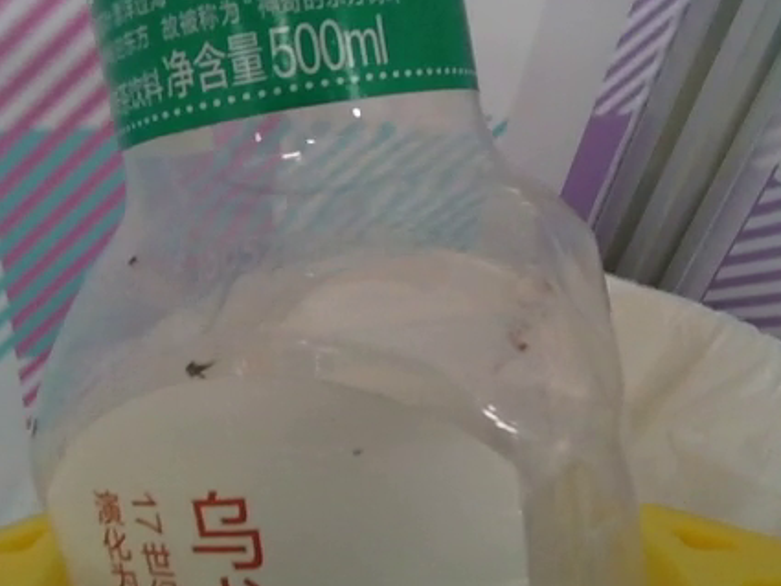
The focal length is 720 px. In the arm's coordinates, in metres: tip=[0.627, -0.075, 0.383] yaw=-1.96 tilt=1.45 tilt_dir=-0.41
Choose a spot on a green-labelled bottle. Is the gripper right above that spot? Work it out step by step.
Green-labelled bottle: at (307, 289)
Going straight down, the gripper lands at: (363, 542)
Error right in the picture ≈ -0.012 m
Error up in the picture ≈ -0.003 m
Picture right, in the arm's axes = (cos(yaw), sin(yaw)) = (cos(-1.96), sin(-1.96)) = (-0.379, -0.925)
Picture up, in the arm's axes = (-sin(yaw), cos(yaw)) = (0.925, -0.379)
Move = error right · picture right + error up · picture up = -0.012 · (-0.379, -0.925) + (-0.003) · (0.925, -0.379) = (0.002, 0.012) m
Goal = tip + move = (0.627, -0.075) + (0.002, 0.012) = (0.629, -0.063) m
Distance to move = √(0.002² + 0.012²) = 0.012 m
Lined up (within 0.02 m)? 0.012 < 0.02, so yes
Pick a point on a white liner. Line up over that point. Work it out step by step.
White liner: at (765, 399)
Going straight down, the gripper lands at: (363, 542)
Error right in the picture ≈ 0.148 m
Error up in the picture ≈ 0.119 m
Picture right, in the arm's axes = (cos(yaw), sin(yaw)) = (cos(-1.96), sin(-1.96)) = (-0.379, -0.925)
Picture up, in the arm's axes = (-sin(yaw), cos(yaw)) = (0.925, -0.379)
Move = error right · picture right + error up · picture up = 0.148 · (-0.379, -0.925) + 0.119 · (0.925, -0.379) = (0.054, -0.182) m
Goal = tip + move = (0.627, -0.075) + (0.054, -0.182) = (0.681, -0.257) m
Distance to move = √(0.054² + (-0.182)²) = 0.190 m
Lined up before moving (within 0.02 m)? 0.190 ≥ 0.02, so no
